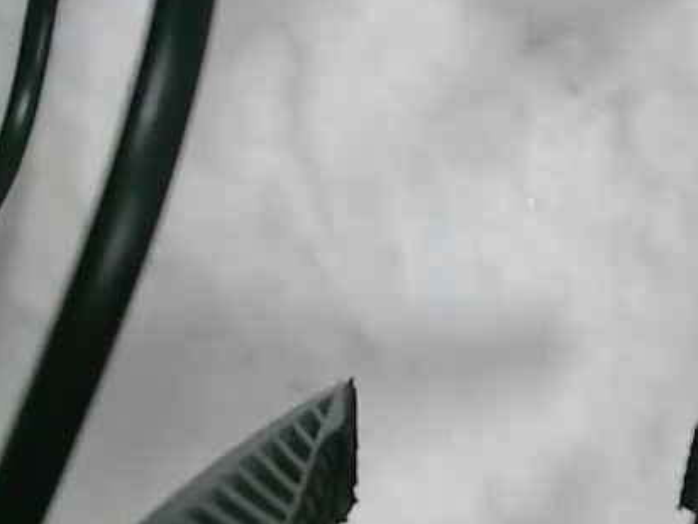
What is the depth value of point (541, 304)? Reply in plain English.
Seen from the camera, point (541, 304) lies at a depth of 138 mm.

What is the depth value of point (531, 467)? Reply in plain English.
Seen from the camera, point (531, 467) lies at a depth of 144 mm.

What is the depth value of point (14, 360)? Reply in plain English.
Seen from the camera, point (14, 360) lies at a depth of 152 mm.

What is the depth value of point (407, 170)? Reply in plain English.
Seen from the camera, point (407, 170) lies at a depth of 136 mm.

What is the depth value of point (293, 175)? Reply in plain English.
Seen from the camera, point (293, 175) lies at a depth of 139 mm.

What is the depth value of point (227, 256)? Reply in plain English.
Seen from the camera, point (227, 256) lies at a depth of 143 mm.

